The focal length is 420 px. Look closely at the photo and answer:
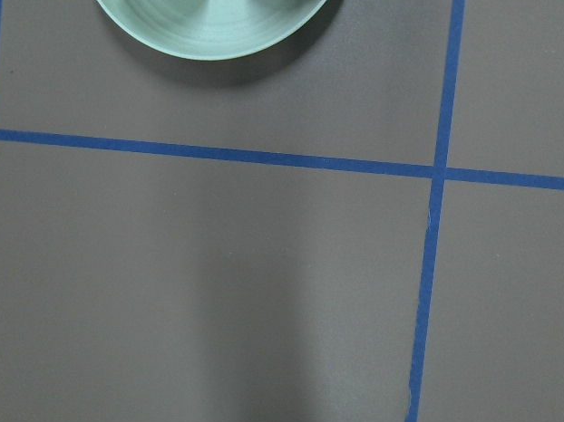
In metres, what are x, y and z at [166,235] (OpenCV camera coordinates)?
(-0.103, 0.022, 0.371)

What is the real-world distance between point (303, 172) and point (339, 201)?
40mm

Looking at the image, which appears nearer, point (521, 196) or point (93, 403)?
point (521, 196)

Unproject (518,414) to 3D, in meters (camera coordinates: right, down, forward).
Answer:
(0.198, 0.171, 0.351)

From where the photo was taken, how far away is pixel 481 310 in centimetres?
35.0

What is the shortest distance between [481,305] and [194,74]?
1.026ft

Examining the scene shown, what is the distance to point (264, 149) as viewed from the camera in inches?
14.14

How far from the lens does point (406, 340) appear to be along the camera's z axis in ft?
1.170

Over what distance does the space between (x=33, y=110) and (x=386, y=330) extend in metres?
0.370

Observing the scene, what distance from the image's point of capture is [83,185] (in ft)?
1.232

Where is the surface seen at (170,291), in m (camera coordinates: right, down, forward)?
(-0.099, 0.072, 0.373)

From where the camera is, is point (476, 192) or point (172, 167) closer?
point (476, 192)

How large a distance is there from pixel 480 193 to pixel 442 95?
0.283 feet

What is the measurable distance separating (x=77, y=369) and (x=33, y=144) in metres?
0.211

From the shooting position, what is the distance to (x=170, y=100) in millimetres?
364

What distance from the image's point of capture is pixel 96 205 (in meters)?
0.375

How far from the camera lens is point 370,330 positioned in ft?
1.178

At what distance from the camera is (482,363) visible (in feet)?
1.154

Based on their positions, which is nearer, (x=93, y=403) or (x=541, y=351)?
(x=541, y=351)

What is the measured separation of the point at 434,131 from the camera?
1.133 ft

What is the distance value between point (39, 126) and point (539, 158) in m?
0.431
